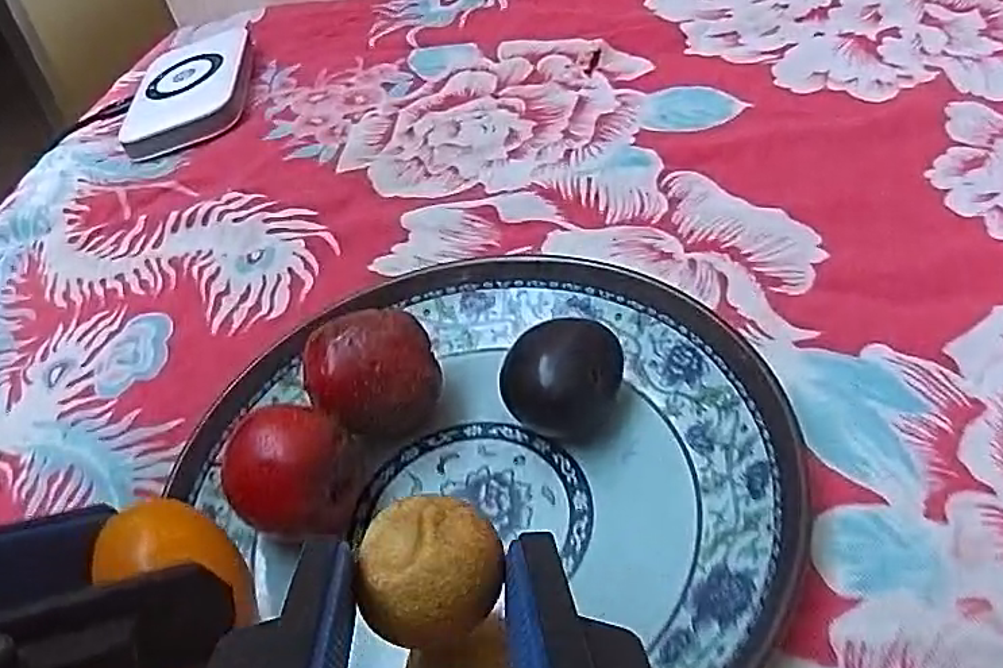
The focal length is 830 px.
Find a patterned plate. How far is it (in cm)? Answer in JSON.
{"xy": [675, 520], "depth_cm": 16.9}
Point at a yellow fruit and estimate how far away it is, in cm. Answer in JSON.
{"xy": [428, 556], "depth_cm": 11.6}
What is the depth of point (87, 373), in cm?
26.3
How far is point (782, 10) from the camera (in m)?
0.315
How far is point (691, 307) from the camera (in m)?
0.194
